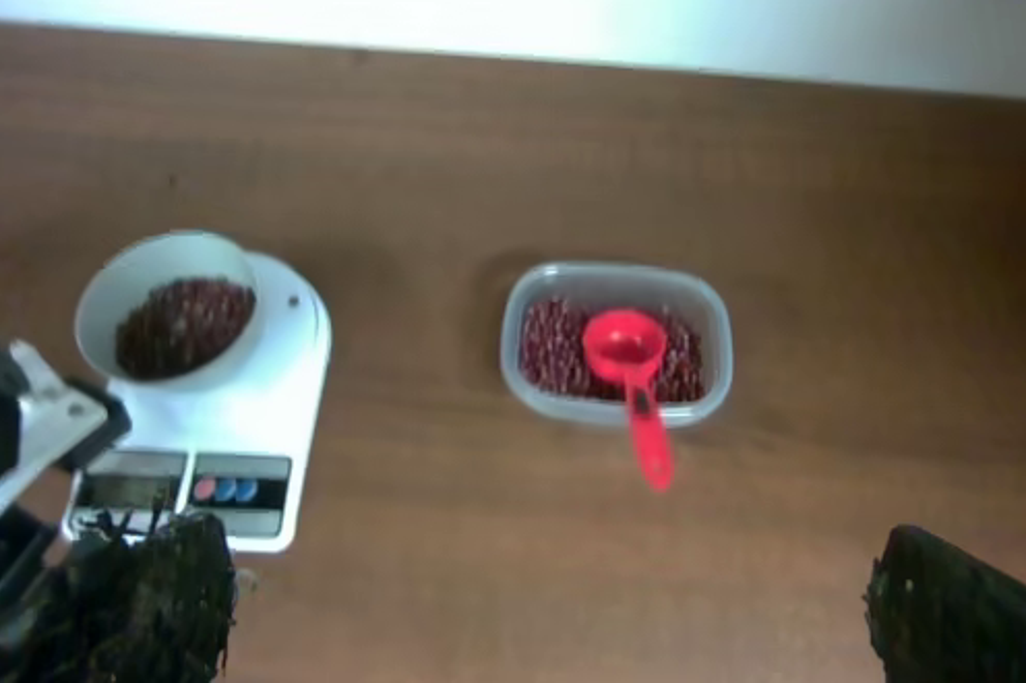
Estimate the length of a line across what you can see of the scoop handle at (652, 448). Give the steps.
Actual span ≈ 7.5 cm
Edge pixels: (636, 383), (663, 492)
Apparent span = √((663 − 636)² + (492 − 383)²) = 112 px
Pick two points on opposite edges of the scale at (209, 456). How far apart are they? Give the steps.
Actual span ≈ 15.1 cm
Edge pixels: (109, 385), (312, 425)
Apparent span = √((312 − 109)² + (425 − 385)²) = 207 px
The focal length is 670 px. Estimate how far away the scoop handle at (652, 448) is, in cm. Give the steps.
Depth = focal length × actual span / apparent span = 670 × 7.5 / 112 = 44.9 cm
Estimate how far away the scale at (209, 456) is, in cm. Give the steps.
Depth = focal length × actual span / apparent span = 670 × 15.1 / 207 = 48.9 cm
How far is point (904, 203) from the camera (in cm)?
64.9
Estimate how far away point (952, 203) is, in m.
0.652
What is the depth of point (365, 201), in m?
0.615
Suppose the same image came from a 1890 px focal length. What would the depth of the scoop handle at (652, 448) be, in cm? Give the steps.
Depth = focal length × actual span / apparent span = 1890 × 7.5 / 112 = 126.6 cm
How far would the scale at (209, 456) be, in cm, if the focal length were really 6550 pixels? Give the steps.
Depth = focal length × actual span / apparent span = 6550 × 15.1 / 207 = 477.8 cm
